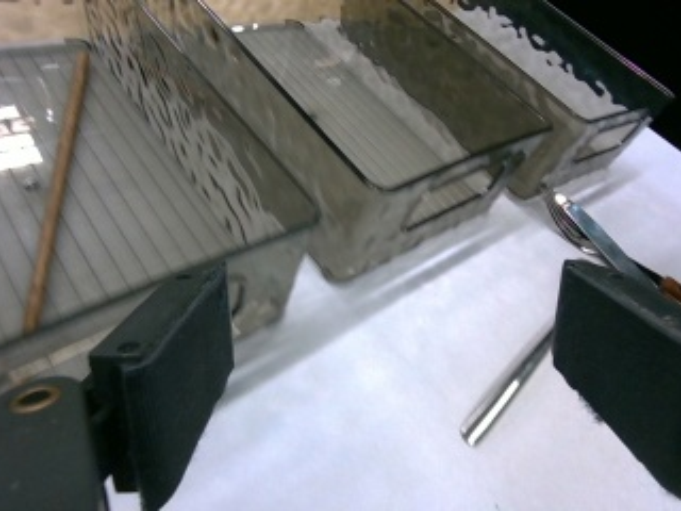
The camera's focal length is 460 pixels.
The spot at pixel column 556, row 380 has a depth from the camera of 10 in.
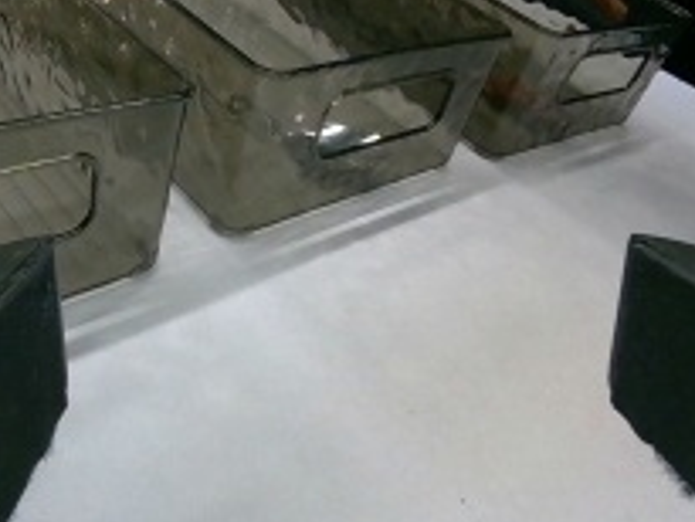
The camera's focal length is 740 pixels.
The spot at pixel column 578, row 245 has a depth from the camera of 14 in.
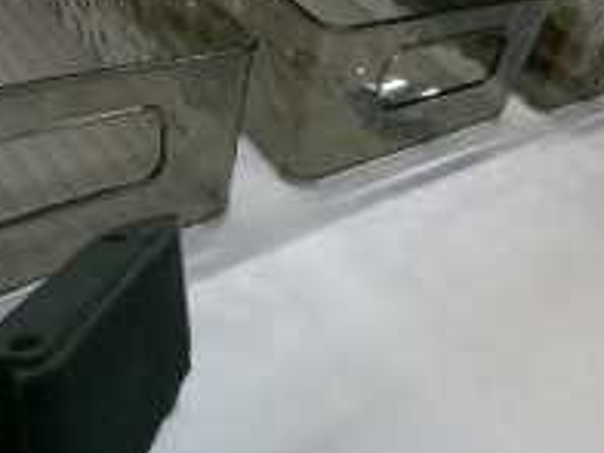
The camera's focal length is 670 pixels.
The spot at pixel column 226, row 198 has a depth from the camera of 10 in.
